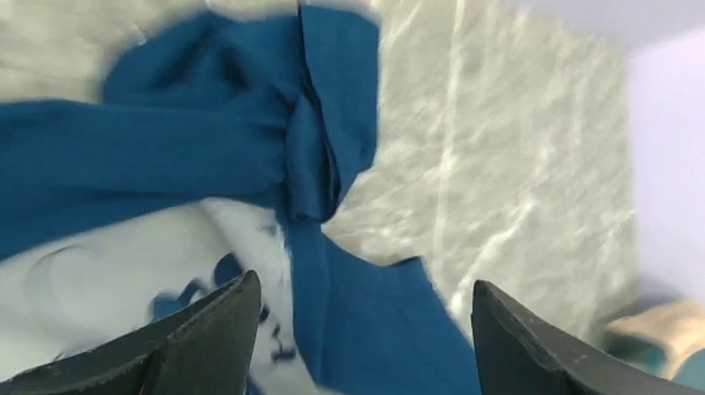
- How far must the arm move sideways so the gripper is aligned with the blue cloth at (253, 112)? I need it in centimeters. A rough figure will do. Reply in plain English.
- Maybe 7 cm left.
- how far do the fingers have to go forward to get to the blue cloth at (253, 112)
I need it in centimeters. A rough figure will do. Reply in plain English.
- The blue cloth at (253, 112): 14 cm.
